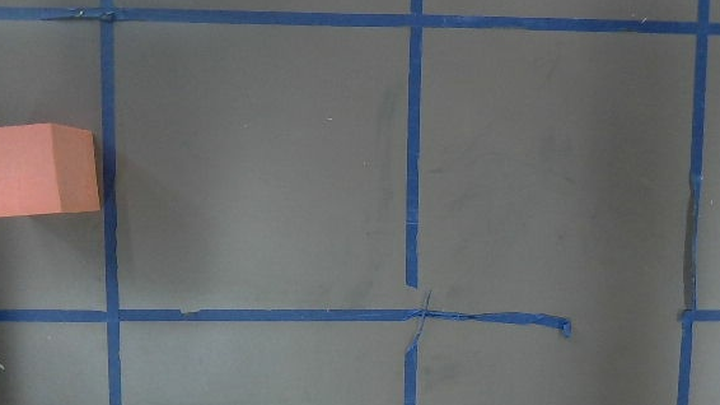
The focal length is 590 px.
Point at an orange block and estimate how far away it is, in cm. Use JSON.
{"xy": [41, 167], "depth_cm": 41.0}
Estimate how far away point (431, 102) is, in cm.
47.5
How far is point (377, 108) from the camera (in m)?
0.474
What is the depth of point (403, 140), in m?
0.478
